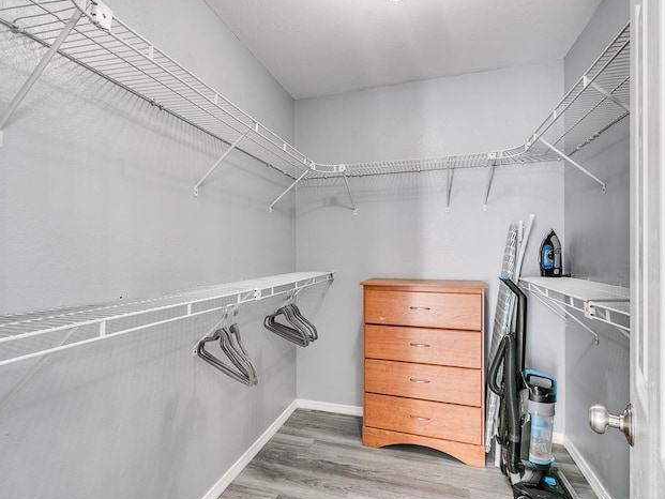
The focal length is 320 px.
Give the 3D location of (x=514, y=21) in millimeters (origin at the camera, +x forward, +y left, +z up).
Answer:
(1691, -984, 1229)

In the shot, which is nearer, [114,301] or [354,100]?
[114,301]

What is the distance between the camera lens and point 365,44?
1.88 meters

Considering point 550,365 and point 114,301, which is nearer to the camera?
point 114,301

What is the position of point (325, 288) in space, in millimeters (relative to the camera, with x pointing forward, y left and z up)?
(2490, 56, -306)

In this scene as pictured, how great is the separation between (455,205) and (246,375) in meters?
1.73

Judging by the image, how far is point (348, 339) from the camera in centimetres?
244

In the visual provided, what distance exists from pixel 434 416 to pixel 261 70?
2.42m

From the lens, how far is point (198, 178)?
150 centimetres

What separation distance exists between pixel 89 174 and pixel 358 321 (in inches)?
73.8

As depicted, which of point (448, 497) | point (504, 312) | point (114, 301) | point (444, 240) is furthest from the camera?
point (444, 240)

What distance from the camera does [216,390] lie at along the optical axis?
162 centimetres

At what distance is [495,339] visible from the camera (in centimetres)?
197

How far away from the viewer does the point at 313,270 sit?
2.54m

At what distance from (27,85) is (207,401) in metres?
1.40

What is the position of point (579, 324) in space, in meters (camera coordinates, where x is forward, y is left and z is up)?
(1.83, -1.43, -0.44)

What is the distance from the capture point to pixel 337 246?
97.3 inches

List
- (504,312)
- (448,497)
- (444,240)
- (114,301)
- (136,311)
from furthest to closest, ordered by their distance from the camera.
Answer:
(444,240) → (504,312) → (448,497) → (114,301) → (136,311)

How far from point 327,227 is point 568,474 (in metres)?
2.08

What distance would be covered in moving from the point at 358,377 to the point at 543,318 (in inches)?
52.7

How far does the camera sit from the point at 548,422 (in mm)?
1602

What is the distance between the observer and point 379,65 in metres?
2.10

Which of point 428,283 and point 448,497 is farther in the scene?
point 428,283
